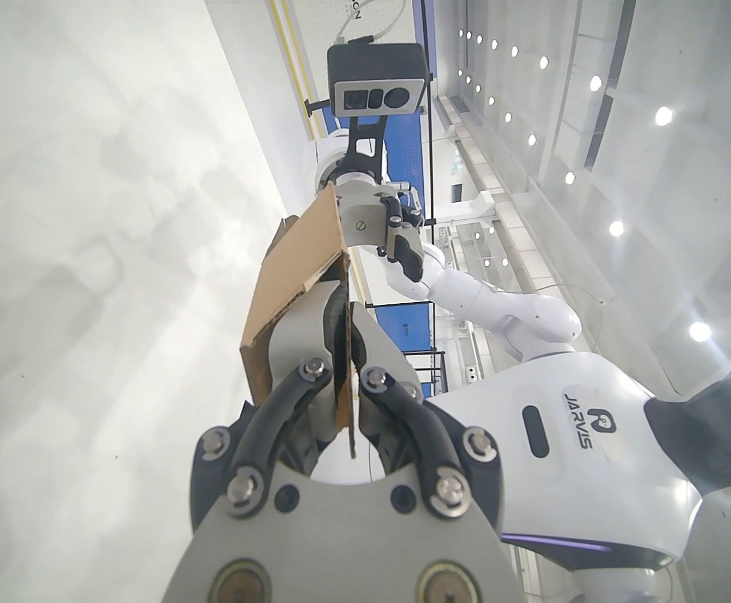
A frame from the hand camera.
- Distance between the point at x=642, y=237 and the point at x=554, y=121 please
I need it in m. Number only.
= 2.456
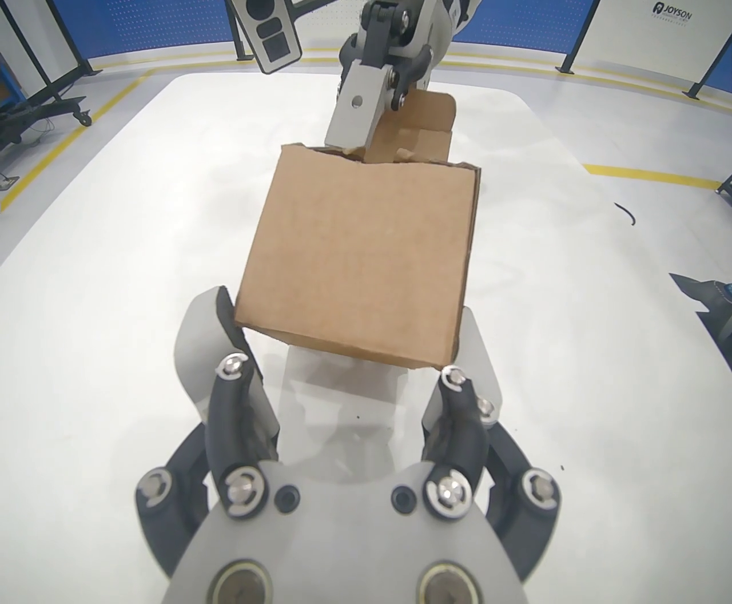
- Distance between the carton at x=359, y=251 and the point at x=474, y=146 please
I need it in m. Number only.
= 0.331
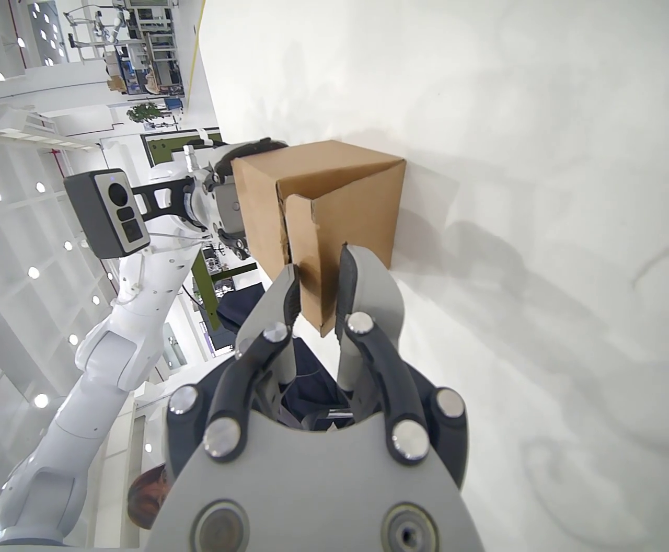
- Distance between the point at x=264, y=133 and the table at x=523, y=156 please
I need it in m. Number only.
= 0.301
